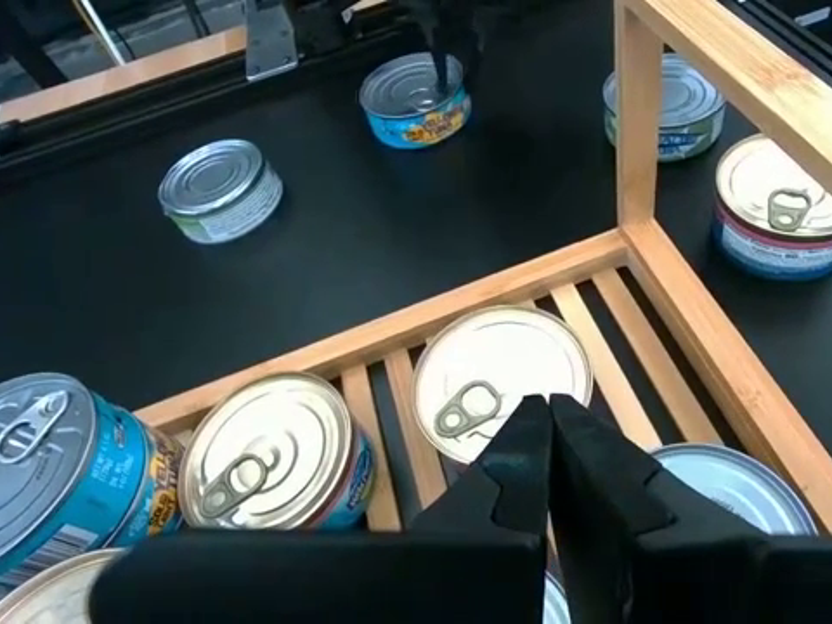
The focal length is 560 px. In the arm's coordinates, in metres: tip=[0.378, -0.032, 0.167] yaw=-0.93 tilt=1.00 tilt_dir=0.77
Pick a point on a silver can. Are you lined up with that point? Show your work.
Silver can: pixel (505, 354)
Spot straight below the gripper: (598, 588)
Offset right in the image ~ -0.033 m
Offset up in the image ~ 0.098 m
Image right, in the arm's axes = (cos(yaw), sin(yaw)) = (cos(-0.93), sin(-0.93)) = (0.598, -0.802)
Image up, in the arm's axes = (-sin(yaw), cos(yaw)) = (0.802, 0.598)
Move = offset right * image right + offset up * image up = -0.033 * (0.598, -0.802) + 0.098 * (0.802, 0.598) = (0.059, 0.085) m
Target = tip + move = (0.378, -0.032) + (0.059, 0.085) = (0.437, 0.053) m
Length of the move = sqrt(0.059**2 + 0.085**2) = 0.103 m
Lined up (within 0.02 m)? 0.103 >= 0.02, so no
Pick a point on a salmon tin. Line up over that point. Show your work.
Salmon tin: pixel (786, 233)
Spot straight below the gripper: (598, 588)
Offset right in the image ~ 0.115 m
Offset up in the image ~ 0.160 m
Image right, in the arm's axes = (cos(yaw), sin(yaw)) = (cos(-0.93), sin(-0.93)) = (0.598, -0.802)
Image up, in the arm's axes = (-sin(yaw), cos(yaw)) = (0.802, 0.598)
Move = offset right * image right + offset up * image up = 0.115 * (0.598, -0.802) + 0.160 * (0.802, 0.598) = (0.197, 0.003) m
Target = tip + move = (0.378, -0.032) + (0.197, 0.003) = (0.575, -0.029) m
Length of the move = sqrt(0.197**2 + 0.003**2) = 0.197 m
Lined up to begin with (within 0.02 m)? 0.197 >= 0.02, so no
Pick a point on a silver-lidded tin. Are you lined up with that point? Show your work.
Silver-lidded tin: pixel (221, 191)
Spot straight below the gripper: (598, 588)
Offset right in the image ~ -0.244 m
Offset up in the image ~ 0.264 m
Image right, in the arm's axes = (cos(yaw), sin(yaw)) = (cos(-0.93), sin(-0.93)) = (0.598, -0.802)
Image up, in the arm's axes = (-sin(yaw), cos(yaw)) = (0.802, 0.598)
Move = offset right * image right + offset up * image up = -0.244 * (0.598, -0.802) + 0.264 * (0.802, 0.598) = (0.066, 0.354) m
Target = tip + move = (0.378, -0.032) + (0.066, 0.354) = (0.444, 0.322) m
Length of the move = sqrt(0.066**2 + 0.354**2) = 0.360 m
Lined up (within 0.02 m)? 0.360 >= 0.02, so no
